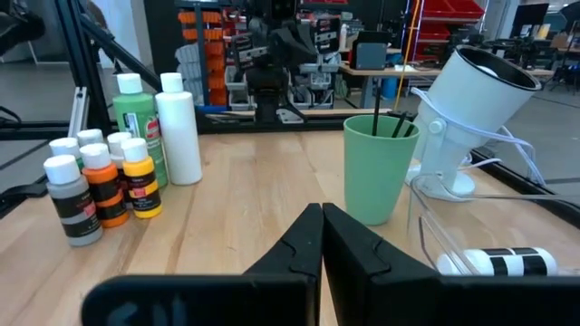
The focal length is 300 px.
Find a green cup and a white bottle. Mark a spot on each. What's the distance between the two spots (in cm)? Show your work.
Green cup: at (377, 154), depth ≈ 31.6 cm
White bottle: at (174, 100), depth ≈ 39.8 cm
Difference across the image ≈ 26.1 cm
Depth difference = 39.8 - 31.6 = 8.2 cm
Straight-line distance = √(difference across the image² + depth difference²) = √(26.1² + 8.2²) = 27.4 cm
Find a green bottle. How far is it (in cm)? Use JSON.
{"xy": [133, 103], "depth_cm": 37.9}
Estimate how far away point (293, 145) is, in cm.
61.0
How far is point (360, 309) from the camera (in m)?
0.065
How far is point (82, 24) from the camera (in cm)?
53.5
